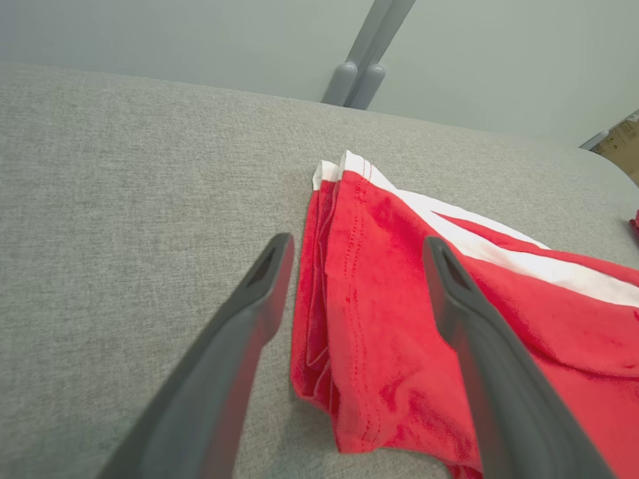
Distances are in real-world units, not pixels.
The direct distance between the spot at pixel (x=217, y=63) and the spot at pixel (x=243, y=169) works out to thirty-six centimetres.
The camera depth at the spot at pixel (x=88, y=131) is seventeen centimetres.
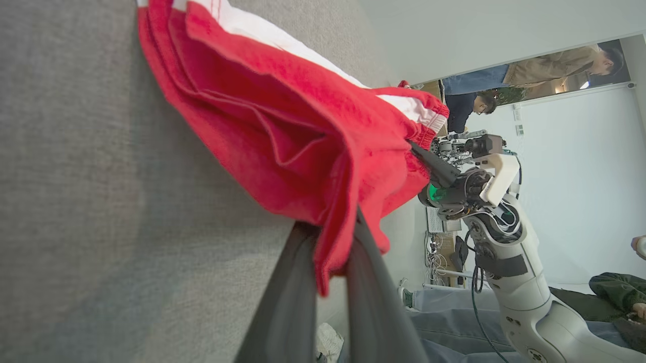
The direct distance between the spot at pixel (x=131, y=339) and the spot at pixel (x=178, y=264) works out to three centimetres.
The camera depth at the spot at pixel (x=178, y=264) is eleven centimetres.
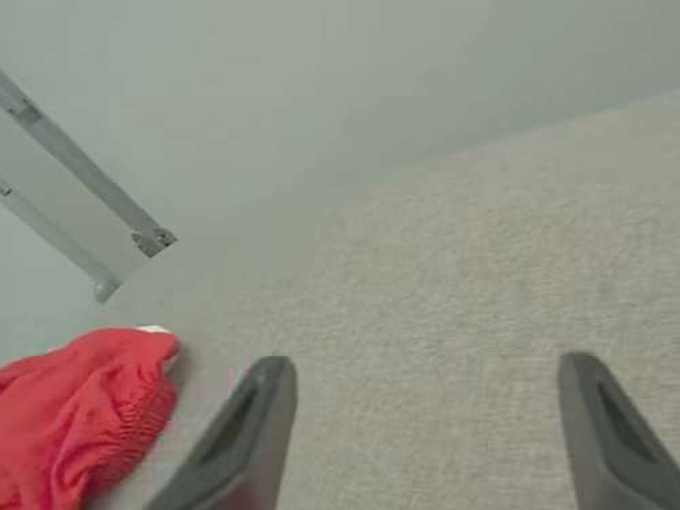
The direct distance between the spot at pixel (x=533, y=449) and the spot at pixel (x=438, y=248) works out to fourteen centimetres.
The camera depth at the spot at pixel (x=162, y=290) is fifty-two centimetres.
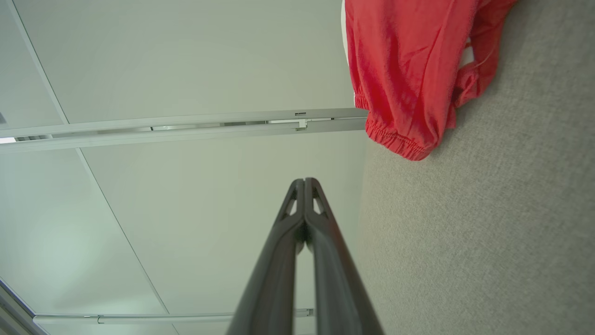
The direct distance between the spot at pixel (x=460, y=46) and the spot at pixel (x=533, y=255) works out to twelve centimetres.
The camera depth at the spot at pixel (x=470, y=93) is thirteen centimetres.
